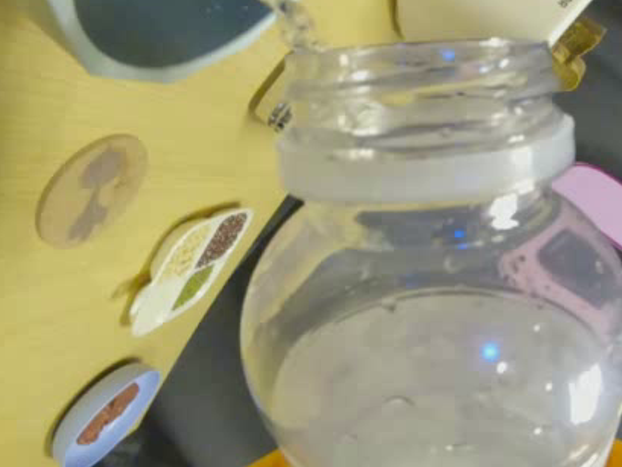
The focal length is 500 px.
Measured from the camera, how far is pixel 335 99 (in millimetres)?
67

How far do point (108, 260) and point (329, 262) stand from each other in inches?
12.12

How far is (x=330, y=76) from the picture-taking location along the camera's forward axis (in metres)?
0.066

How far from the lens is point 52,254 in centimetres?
26.6

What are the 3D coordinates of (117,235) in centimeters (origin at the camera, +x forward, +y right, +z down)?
(33.2, -13.7, 0.1)

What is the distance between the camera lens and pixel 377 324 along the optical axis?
69 millimetres

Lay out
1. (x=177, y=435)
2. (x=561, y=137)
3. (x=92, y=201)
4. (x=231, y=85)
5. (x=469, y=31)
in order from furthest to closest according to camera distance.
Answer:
(x=177, y=435) > (x=469, y=31) > (x=231, y=85) > (x=92, y=201) > (x=561, y=137)

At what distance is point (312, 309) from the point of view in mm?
75

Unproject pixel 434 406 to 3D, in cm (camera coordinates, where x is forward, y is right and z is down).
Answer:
(6.5, 1.6, 2.8)

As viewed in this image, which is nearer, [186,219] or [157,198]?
[157,198]

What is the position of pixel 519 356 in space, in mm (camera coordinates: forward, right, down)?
(63, 28, 20)

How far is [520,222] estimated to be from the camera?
0.066 metres

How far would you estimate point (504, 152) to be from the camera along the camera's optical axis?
61mm

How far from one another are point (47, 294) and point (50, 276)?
0.018 m

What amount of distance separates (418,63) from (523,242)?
32 millimetres

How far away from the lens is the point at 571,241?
0.067 meters

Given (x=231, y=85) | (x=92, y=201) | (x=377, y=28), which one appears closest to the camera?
(x=92, y=201)

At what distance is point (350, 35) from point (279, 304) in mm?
452

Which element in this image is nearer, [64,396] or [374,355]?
[374,355]

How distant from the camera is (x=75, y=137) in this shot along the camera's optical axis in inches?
8.82

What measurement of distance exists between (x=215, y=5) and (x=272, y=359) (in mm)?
85

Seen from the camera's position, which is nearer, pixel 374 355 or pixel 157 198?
pixel 374 355
